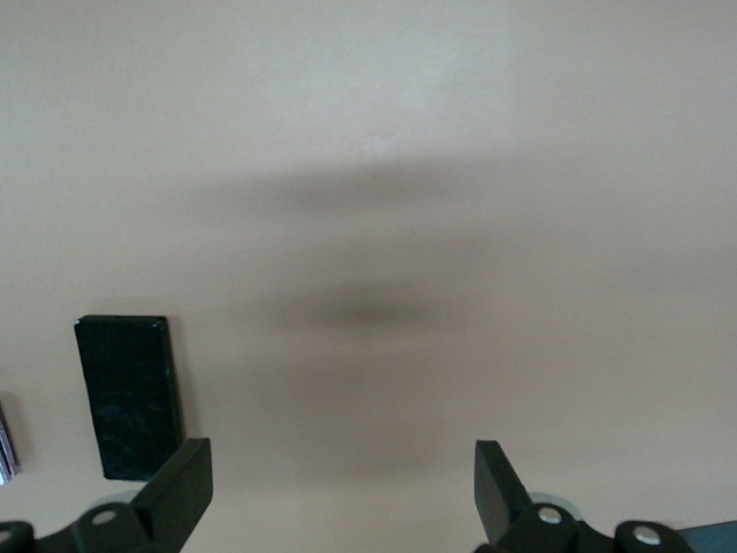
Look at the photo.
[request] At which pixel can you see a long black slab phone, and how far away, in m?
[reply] [127, 395], 0.37 m
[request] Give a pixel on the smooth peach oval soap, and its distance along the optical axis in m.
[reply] smooth peach oval soap not visible
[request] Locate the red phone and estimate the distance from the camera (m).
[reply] not in frame
